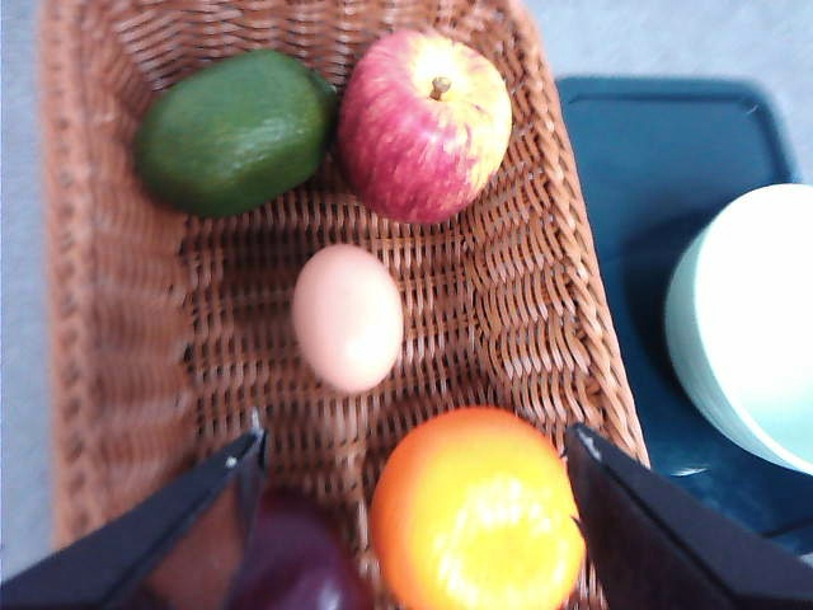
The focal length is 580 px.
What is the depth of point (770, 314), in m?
0.329
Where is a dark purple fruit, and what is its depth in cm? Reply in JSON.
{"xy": [285, 566], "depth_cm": 17.5}
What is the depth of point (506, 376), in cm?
26.2
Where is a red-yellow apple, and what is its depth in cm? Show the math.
Pixel: (423, 125)
Edges: (385, 215), (459, 42)
Apparent span = √((459 - 385)² + (215 - 42)²) = 188 px
Real span ≈ 7.6 cm
Distance = focal length · real span / apparent span = 580 · 7.6 / 188 = 23.4 cm
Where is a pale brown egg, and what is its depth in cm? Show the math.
Pixel: (348, 315)
Edges: (325, 247), (371, 387)
Apparent span = √((371 - 325)² + (387 - 247)²) = 147 px
Real span ≈ 6.0 cm
Distance = focal length · real span / apparent span = 580 · 6.0 / 147 = 23.7 cm
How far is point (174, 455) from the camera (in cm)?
21.5
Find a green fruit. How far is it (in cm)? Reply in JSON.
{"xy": [235, 130], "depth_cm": 21.1}
